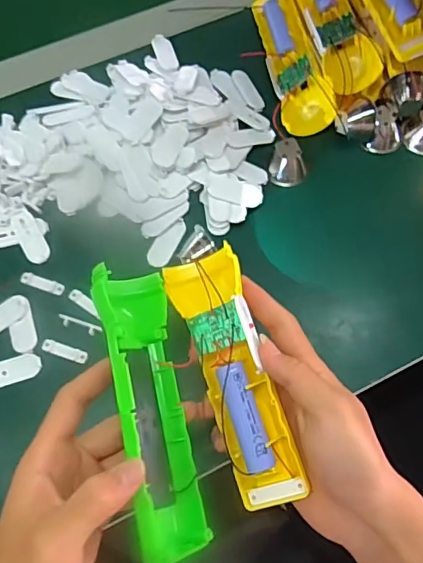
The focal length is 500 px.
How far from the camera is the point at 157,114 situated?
18.14 inches

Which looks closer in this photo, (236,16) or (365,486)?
(365,486)

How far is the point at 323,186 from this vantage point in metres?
0.490

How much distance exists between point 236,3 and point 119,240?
29.5cm

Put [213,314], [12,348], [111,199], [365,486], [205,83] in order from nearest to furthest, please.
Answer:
1. [365,486]
2. [213,314]
3. [12,348]
4. [111,199]
5. [205,83]

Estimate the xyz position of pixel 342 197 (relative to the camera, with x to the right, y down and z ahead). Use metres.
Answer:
(0.130, -0.083, 0.495)

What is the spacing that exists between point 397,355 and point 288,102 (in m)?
0.257

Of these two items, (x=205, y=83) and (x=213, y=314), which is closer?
(x=213, y=314)

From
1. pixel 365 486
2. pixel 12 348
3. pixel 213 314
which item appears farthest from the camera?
pixel 12 348

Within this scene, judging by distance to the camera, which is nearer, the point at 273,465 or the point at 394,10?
the point at 273,465

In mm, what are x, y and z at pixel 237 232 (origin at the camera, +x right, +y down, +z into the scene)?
(24, -44, 448)

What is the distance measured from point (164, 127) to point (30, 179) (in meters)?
0.128

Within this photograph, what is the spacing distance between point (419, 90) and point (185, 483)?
387mm

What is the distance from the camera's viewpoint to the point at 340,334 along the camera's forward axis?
42.1 cm

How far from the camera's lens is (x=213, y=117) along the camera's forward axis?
0.465 metres

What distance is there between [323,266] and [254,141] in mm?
136

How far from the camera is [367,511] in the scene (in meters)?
0.278

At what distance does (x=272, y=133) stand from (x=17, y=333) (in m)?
0.292

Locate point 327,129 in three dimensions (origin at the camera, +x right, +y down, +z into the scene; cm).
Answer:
(11.2, -14.6, 48.3)

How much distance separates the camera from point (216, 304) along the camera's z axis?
316mm

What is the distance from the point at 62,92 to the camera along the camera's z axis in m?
0.492

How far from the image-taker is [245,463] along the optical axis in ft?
0.975

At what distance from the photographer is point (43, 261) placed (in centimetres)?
43.9
